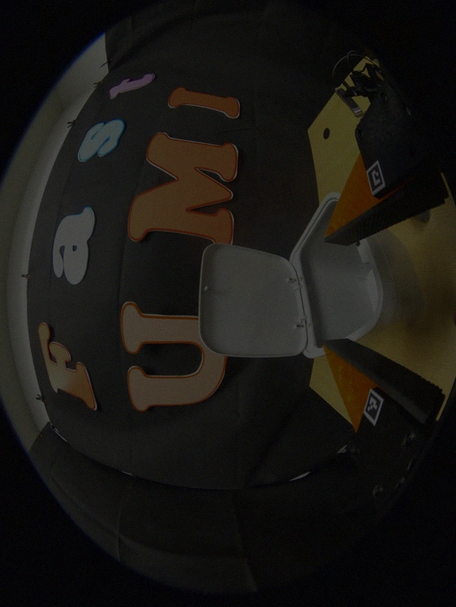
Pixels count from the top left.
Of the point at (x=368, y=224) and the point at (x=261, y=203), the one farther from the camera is the point at (x=261, y=203).
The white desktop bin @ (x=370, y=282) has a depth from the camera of 0.437 meters.
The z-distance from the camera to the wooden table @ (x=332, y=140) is 0.495 meters.
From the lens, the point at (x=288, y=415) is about 0.650 meters away.
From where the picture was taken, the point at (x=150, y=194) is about 0.480 meters away.
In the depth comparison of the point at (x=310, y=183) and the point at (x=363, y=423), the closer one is the point at (x=363, y=423).
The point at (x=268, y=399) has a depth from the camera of 0.624 meters.
